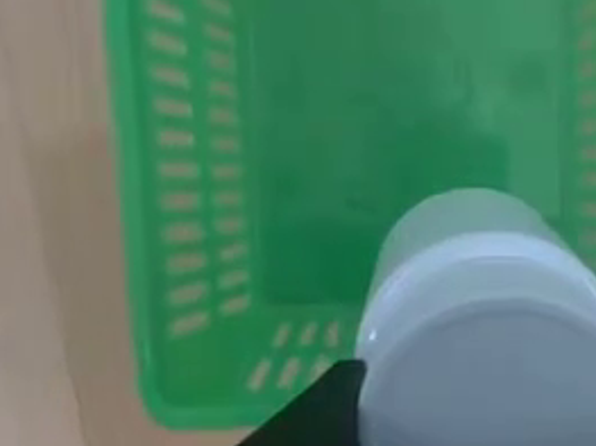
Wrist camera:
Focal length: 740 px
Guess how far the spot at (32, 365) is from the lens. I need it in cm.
around 23.3 cm

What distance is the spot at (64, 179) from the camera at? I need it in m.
around 0.227 m

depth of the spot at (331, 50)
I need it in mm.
around 211 mm

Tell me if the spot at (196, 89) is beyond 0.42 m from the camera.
no

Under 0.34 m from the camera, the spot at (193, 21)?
yes

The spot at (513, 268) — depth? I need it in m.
around 0.088 m

